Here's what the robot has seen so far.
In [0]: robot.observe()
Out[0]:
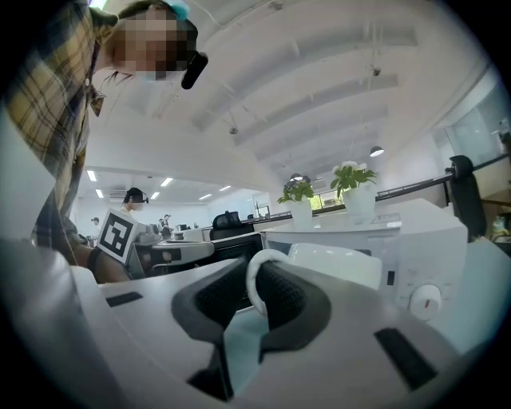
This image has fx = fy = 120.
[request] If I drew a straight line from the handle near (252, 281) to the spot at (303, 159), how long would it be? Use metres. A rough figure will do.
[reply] 5.5
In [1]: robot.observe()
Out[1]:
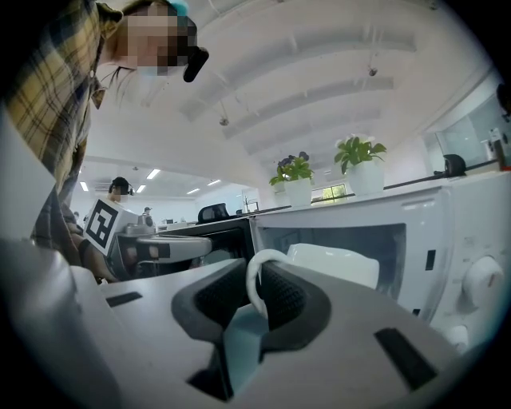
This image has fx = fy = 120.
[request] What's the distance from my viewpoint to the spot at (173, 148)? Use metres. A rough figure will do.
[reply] 2.4
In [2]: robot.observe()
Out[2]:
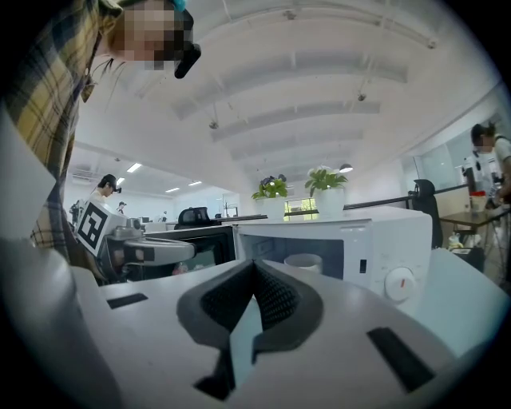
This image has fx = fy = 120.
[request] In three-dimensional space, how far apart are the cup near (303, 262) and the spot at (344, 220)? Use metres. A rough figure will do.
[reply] 0.2
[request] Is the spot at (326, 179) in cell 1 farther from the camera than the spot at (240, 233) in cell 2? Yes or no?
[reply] Yes.
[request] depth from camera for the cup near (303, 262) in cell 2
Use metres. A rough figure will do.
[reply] 0.3
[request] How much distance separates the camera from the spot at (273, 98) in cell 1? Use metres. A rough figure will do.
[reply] 2.5
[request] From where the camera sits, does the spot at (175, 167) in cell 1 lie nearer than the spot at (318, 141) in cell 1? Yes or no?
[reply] Yes.
